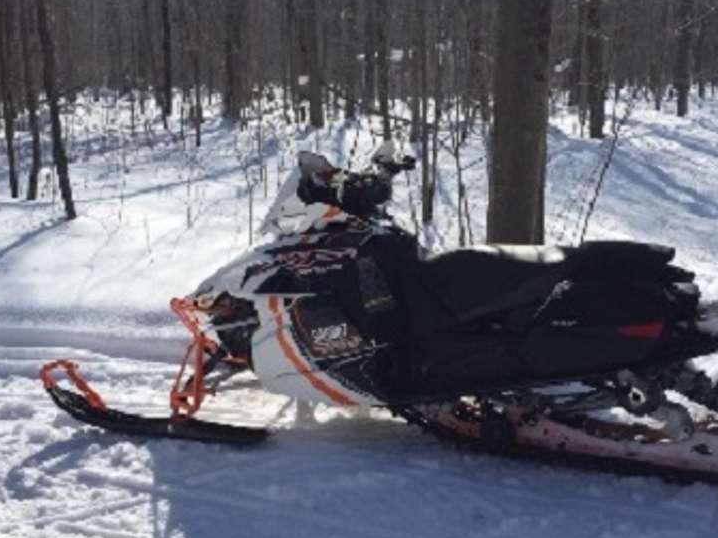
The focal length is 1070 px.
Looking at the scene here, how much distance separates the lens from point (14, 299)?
6472mm

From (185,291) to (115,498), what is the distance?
98.8 inches

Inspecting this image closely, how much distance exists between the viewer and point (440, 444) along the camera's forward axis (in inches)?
171

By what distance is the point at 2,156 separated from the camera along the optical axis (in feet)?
53.5

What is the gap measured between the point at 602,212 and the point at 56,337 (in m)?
5.78

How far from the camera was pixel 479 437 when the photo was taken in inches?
165

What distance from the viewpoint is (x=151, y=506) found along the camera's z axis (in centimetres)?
392

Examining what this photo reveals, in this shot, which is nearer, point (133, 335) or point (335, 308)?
point (335, 308)

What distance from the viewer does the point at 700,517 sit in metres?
3.62

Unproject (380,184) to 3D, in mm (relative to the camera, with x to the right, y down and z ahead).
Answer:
(89, -344, 4324)

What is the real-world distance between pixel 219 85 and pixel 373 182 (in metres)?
24.6

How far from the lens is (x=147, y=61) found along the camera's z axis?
32007mm

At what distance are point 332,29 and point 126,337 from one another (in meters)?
18.6

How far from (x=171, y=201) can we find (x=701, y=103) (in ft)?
69.6

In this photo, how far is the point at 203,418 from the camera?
4740 mm

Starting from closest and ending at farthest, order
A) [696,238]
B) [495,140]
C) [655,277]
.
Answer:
[655,277] < [495,140] < [696,238]

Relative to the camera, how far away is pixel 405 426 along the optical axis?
460 centimetres

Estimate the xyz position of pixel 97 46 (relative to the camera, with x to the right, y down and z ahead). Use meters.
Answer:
(-9.40, -8.00, 38.23)

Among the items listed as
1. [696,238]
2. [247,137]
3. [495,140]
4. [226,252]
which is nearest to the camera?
[495,140]

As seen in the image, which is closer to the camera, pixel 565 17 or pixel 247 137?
pixel 565 17

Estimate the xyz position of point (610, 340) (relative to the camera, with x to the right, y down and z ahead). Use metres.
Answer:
(0.89, 0.25, 3.78)

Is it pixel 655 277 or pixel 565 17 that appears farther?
pixel 565 17

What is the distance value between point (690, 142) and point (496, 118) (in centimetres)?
1353
